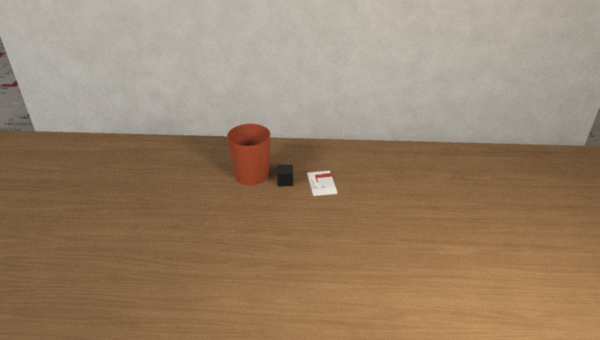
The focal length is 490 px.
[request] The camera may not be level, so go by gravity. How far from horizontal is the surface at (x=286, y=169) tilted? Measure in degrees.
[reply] 0
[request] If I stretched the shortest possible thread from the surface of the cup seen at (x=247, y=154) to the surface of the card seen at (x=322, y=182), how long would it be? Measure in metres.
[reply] 0.09
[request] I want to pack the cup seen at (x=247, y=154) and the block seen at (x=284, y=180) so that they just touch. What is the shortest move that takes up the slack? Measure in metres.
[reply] 0.02
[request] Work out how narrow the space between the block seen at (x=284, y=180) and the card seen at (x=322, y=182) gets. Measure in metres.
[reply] 0.03
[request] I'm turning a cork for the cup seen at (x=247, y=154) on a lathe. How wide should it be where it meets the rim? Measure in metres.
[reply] 0.09
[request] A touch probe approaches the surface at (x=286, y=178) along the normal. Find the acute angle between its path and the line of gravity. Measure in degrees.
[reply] 90
